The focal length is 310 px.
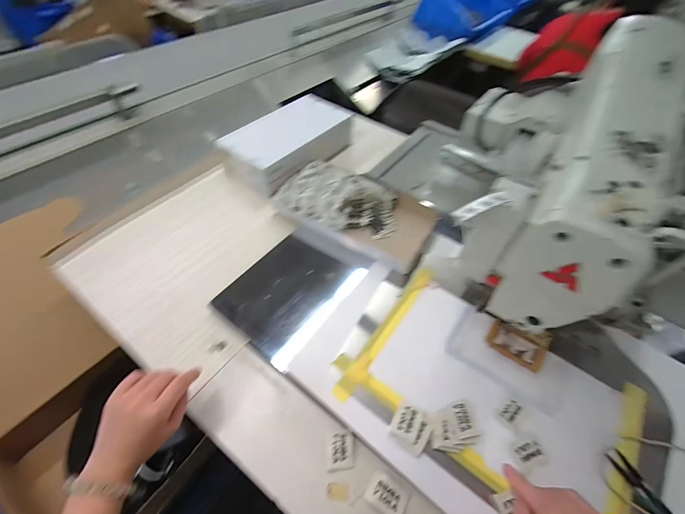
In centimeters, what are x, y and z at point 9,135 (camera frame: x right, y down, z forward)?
(-81.7, -29.8, 76.2)

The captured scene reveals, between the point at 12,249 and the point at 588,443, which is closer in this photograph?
the point at 588,443

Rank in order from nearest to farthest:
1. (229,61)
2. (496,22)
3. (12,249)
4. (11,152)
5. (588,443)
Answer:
(588,443), (12,249), (11,152), (229,61), (496,22)

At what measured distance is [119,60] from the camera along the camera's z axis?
109.1cm

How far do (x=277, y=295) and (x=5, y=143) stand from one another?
828 millimetres

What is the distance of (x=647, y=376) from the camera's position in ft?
1.536

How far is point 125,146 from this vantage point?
0.895 m

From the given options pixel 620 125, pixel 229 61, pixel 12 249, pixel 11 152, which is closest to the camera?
pixel 620 125

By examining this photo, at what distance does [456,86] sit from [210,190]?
5.161 ft

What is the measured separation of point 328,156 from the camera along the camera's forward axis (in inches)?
30.29

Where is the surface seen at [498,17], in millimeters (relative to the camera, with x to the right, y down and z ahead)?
(897, -1382, 1792)

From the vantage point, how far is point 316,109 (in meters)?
0.814

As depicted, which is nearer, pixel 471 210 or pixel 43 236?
pixel 471 210

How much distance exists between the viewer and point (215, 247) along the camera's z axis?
24.35 inches

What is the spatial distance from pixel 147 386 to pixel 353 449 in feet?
0.861

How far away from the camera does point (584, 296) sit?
1.037 feet

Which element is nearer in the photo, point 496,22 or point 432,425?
point 432,425

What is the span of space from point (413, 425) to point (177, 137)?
1025 millimetres

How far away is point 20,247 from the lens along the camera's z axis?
0.648 m

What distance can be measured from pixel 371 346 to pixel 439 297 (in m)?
0.155

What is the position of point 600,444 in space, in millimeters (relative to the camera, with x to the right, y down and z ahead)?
(336, 245, 406)

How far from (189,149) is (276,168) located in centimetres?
51.8

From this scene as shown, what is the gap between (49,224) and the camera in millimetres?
706
